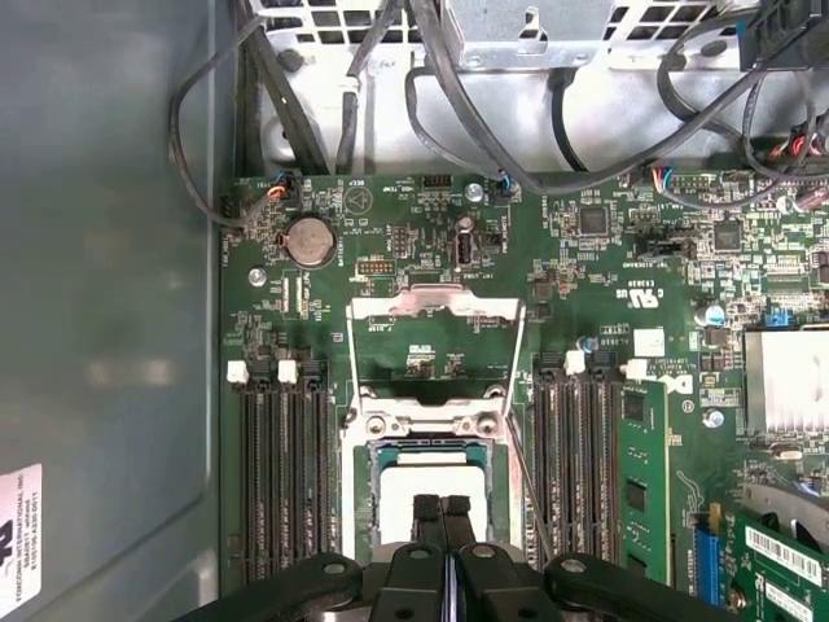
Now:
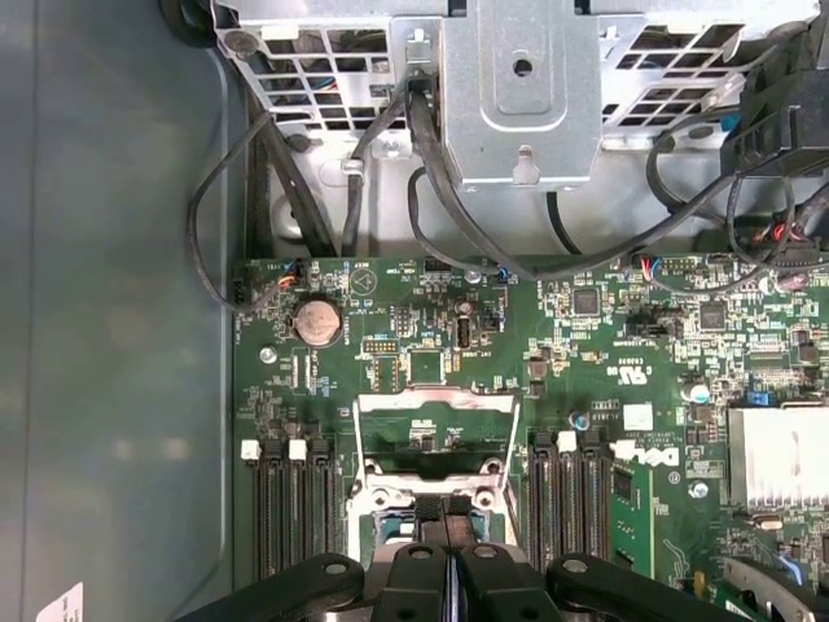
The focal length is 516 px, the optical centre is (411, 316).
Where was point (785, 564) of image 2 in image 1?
[808, 492]
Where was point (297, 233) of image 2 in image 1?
[289, 156]
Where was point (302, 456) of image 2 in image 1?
[292, 379]
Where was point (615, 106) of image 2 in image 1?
[625, 10]
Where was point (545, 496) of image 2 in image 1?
[552, 426]
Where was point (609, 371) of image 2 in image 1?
[618, 293]
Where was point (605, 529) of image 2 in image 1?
[615, 460]
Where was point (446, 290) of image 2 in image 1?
[446, 209]
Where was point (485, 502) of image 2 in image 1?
[487, 429]
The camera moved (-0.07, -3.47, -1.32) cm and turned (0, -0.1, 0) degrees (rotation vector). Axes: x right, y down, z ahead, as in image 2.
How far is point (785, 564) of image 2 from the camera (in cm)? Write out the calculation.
Same point in image 1: (808, 492)
Lens distortion: small
With the camera's turn undone = (808, 492) rotated by (0, 0.1, 0) degrees = (809, 492)
Shift in y = 492 − 564 = -72 px
Pixels from centre = 492 − 316 = 176 px
Depth = (focal length × move down − pixels from centre × move ahead) / shift = (516 × (-3.47) − 176 × (-1.32)) / (-72) = (-1790.52 − (-232.32)) / (-72) = -1558.2 / (-72) = 21.6 cm
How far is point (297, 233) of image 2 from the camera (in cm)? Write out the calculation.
Same point in image 1: (289, 156)
Lens distortion: small
With the camera's turn undone = (289, 156) rotated by (0, 0.1, 0) degrees = (290, 156)
Shift in y = 156 − 233 = -77 px
Pixels from centre = 156 − 316 = -160 px
Depth = (focal length × move down − pixels from centre × move ahead) / shift = (516 × (-3.47) − (-160) × (-1.32)) / (-77) = (-1790.52 − 211.2) / (-77) = -2001.72 / (-77) = 26.0 cm
